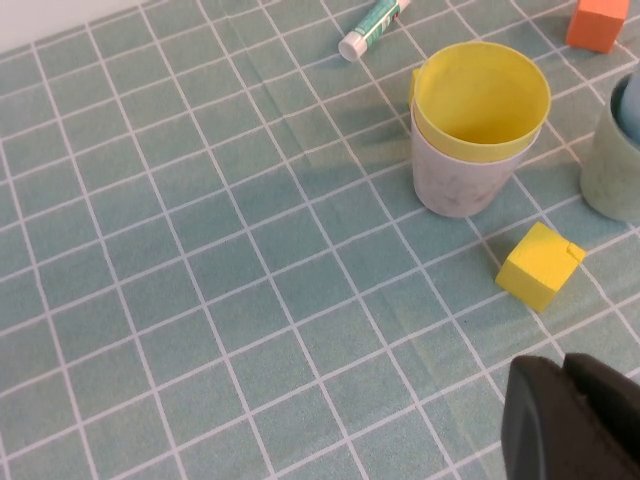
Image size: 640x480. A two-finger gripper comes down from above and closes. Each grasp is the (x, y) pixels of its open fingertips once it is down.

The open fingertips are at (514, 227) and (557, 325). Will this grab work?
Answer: No

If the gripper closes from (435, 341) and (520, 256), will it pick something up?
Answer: No

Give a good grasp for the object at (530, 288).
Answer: [[516, 333], [589, 243]]

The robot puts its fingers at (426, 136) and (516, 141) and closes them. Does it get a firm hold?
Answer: No

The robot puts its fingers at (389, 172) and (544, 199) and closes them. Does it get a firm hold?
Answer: No

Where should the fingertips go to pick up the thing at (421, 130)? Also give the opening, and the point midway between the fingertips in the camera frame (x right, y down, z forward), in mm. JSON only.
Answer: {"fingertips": [[400, 107], [547, 141]], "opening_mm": 90, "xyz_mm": [92, -75, 374]}

